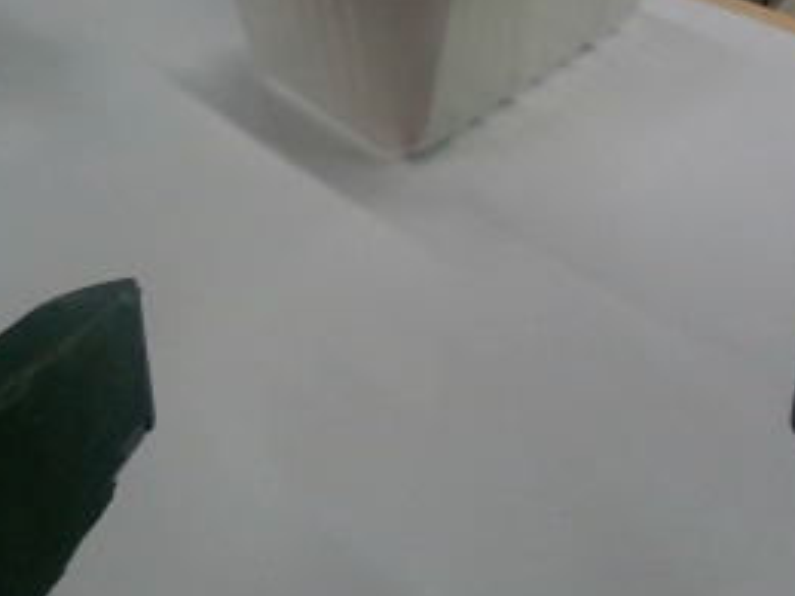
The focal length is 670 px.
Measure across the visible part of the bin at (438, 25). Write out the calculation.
Real size ≈ 21.6 cm
Edges: (245, 38), (624, 20)
Size in the image = √((624 − 245)² + (38 − 20)²) = 379 px
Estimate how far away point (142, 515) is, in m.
0.210
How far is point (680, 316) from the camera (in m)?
0.257
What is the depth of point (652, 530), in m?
0.206
